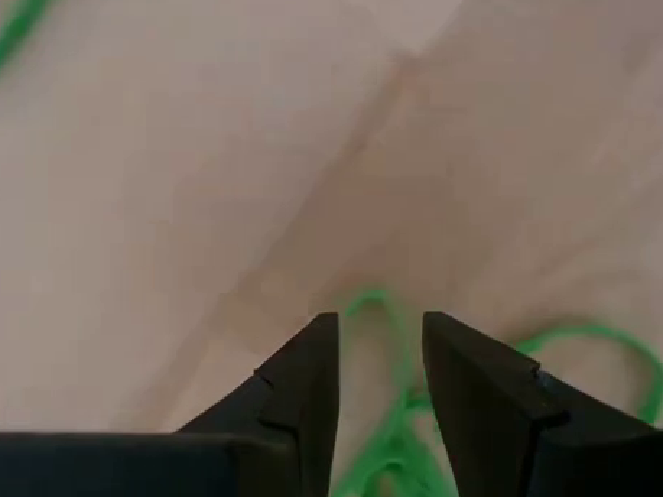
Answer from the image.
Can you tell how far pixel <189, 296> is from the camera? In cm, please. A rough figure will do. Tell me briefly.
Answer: The camera is separated from pixel <189, 296> by 13 centimetres.
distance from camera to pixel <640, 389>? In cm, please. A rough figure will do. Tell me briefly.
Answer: Pixel <640, 389> lies at roughly 13 centimetres from the camera.
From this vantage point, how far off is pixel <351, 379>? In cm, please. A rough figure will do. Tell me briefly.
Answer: Along the camera's viewing axis, pixel <351, 379> is 13 centimetres out.
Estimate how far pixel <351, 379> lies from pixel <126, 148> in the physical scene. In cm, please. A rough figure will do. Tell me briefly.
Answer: Measured point to point, pixel <126, 148> and pixel <351, 379> are 9 centimetres apart.
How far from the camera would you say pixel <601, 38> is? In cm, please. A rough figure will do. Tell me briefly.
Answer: The camera is separated from pixel <601, 38> by 12 centimetres.
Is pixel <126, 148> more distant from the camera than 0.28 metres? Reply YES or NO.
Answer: NO.
